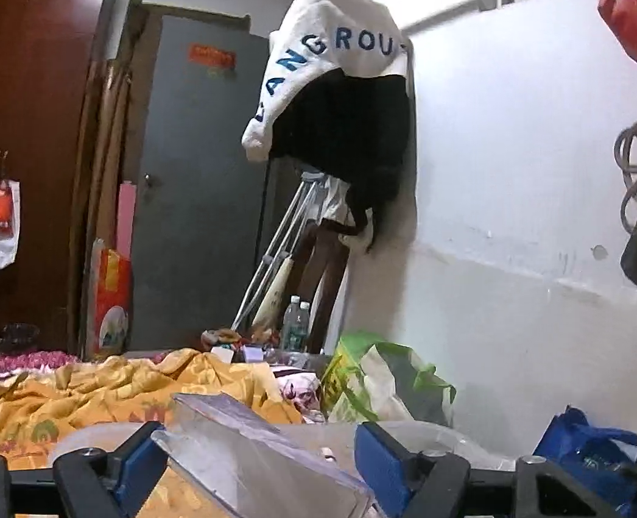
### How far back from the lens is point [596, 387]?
Roughly 69.4 cm from the viewpoint.

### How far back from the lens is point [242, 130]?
Roughly 257.6 cm from the viewpoint.

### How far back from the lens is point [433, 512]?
Roughly 7.2 cm from the viewpoint.

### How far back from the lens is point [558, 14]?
Roughly 81.8 cm from the viewpoint.

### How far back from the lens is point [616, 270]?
Roughly 69.6 cm from the viewpoint.

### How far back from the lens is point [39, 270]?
Roughly 194.1 cm from the viewpoint.

